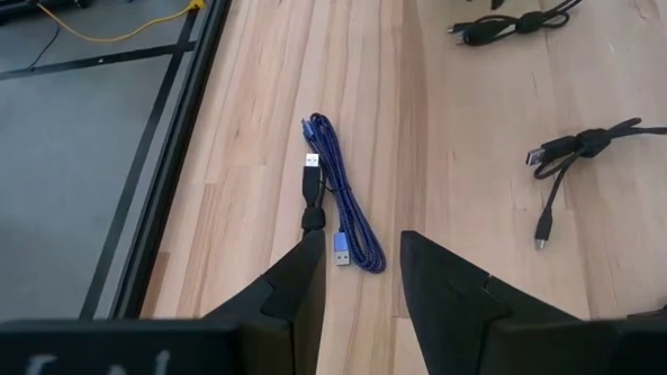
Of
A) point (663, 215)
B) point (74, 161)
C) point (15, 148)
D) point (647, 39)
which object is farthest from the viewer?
point (15, 148)

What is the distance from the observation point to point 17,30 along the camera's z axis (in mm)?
2545

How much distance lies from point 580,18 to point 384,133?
21.9 cm

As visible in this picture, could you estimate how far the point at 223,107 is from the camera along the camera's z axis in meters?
0.439

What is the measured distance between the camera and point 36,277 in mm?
1563

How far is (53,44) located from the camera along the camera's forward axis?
7.670ft

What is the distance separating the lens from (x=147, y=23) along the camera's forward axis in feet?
6.956

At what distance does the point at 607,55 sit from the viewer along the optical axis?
325mm

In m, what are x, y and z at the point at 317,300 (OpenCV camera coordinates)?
(-0.004, 0.027, 0.086)

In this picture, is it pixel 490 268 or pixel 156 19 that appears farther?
pixel 156 19

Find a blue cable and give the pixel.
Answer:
(344,208)

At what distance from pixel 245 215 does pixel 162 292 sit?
112mm

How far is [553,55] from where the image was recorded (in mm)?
340

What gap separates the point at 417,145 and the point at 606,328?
12.42 inches

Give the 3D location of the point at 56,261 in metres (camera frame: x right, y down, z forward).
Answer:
(-1.207, 0.322, 1.570)

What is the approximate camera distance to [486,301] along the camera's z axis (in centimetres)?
6.5

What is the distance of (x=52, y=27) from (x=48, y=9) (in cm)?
12.9

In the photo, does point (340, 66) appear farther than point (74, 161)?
No
